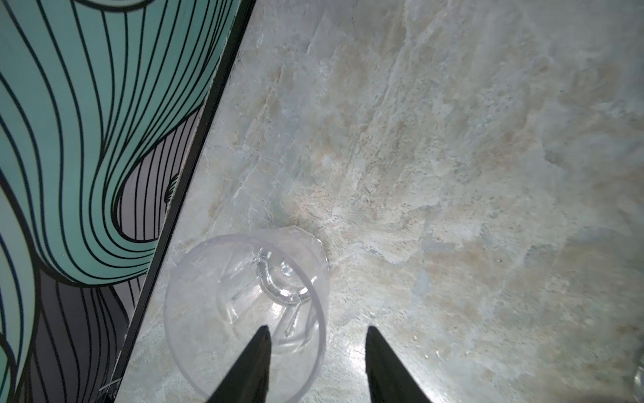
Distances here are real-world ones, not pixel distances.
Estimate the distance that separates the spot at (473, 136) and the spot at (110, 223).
12.7 inches.
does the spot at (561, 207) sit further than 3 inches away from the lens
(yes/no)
Yes.
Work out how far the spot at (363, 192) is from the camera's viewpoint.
7.2 inches.
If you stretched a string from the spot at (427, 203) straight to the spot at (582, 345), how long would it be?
5.6 inches.
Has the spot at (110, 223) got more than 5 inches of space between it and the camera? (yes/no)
Yes.
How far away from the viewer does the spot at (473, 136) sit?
6.5 inches.
